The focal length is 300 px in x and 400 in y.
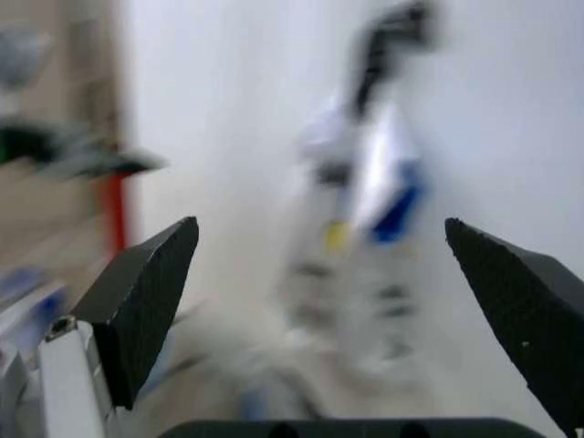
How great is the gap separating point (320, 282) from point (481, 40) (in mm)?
366

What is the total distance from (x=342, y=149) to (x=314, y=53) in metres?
0.154

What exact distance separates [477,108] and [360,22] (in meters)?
0.210

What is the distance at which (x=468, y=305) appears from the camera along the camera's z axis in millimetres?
449

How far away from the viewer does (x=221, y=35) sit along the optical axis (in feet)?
2.197

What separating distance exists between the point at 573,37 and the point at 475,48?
99 mm

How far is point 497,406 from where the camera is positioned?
44.2cm

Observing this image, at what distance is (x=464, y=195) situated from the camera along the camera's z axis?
43.5 cm

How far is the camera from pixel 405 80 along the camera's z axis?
0.463 m

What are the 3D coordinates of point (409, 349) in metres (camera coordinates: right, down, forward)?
(0.201, 0.160, 0.488)

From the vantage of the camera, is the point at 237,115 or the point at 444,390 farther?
the point at 237,115

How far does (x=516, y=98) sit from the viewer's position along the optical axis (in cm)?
38.8

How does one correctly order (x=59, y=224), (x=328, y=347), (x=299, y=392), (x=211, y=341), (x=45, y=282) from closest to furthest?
(x=328, y=347), (x=299, y=392), (x=211, y=341), (x=45, y=282), (x=59, y=224)

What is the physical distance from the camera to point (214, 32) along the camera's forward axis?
2.230ft

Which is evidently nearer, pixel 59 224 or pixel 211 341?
pixel 211 341

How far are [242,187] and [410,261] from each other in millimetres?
383

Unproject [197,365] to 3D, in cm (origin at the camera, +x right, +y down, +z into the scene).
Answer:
(-24.6, 29.4, 80.1)

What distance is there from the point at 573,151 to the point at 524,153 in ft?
0.157

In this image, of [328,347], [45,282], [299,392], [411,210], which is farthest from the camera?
[45,282]

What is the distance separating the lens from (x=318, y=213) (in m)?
0.534

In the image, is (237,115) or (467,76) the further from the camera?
(237,115)

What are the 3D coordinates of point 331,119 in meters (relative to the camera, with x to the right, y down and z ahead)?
(0.077, -0.134, 0.520)

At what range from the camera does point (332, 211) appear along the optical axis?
518 millimetres
